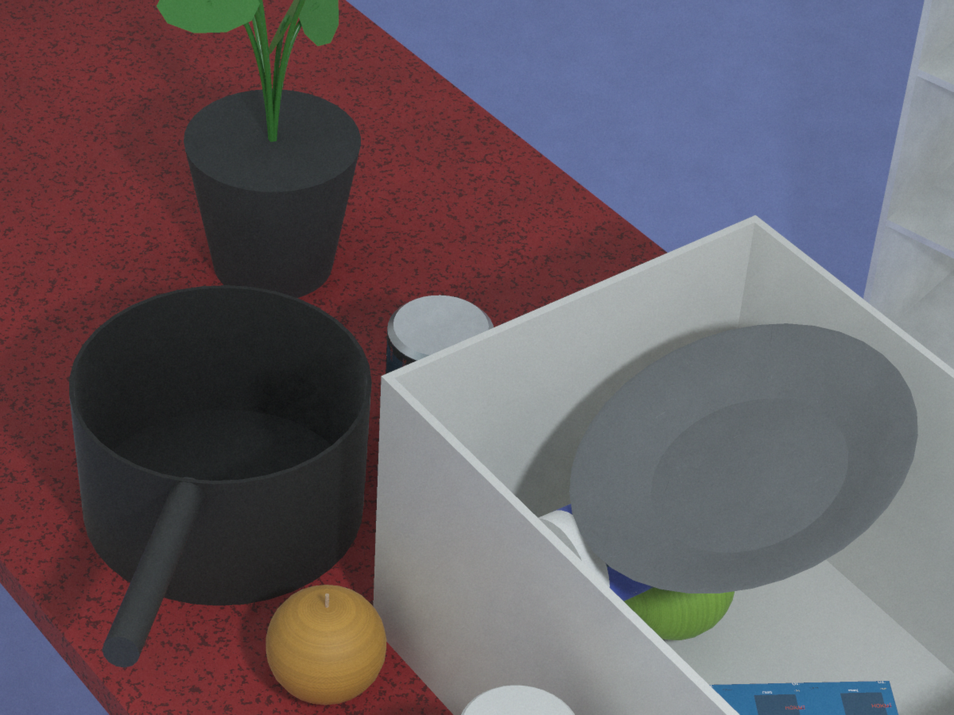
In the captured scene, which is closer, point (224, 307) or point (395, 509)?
point (395, 509)

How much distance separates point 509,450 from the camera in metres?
1.540

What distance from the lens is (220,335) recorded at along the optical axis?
167.3 cm

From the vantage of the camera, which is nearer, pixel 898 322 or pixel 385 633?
pixel 385 633

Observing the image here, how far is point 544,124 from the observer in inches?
140.13

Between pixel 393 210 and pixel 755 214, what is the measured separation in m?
1.575

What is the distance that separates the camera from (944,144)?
2505mm

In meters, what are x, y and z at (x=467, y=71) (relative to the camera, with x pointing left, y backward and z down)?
(0.014, -3.657, -0.442)

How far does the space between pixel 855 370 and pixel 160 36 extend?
0.871 meters

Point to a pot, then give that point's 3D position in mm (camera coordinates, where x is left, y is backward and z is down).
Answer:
(218, 421), at (186, -1707, 46)

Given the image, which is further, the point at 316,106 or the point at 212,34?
the point at 212,34

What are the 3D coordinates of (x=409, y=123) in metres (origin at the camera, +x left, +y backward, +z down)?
(0.057, -2.009, -0.198)

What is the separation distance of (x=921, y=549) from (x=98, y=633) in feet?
1.771

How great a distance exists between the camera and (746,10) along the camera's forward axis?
383.2 centimetres

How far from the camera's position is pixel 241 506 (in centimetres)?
151.5

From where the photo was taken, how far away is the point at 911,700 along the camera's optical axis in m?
1.540

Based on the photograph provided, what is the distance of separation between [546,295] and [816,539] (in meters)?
0.516

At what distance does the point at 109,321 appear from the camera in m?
1.614
